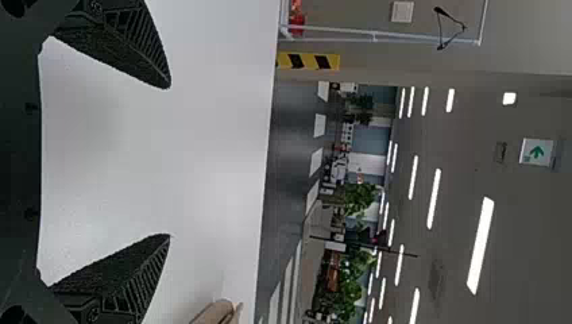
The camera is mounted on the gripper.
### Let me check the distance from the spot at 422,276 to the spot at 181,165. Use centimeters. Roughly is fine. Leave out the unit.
702

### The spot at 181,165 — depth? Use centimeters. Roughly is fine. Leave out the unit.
32

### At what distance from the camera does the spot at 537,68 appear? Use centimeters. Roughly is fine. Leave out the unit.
170

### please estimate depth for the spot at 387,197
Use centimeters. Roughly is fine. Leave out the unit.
1048

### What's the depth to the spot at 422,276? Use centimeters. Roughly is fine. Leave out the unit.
617

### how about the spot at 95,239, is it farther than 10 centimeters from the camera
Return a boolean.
True

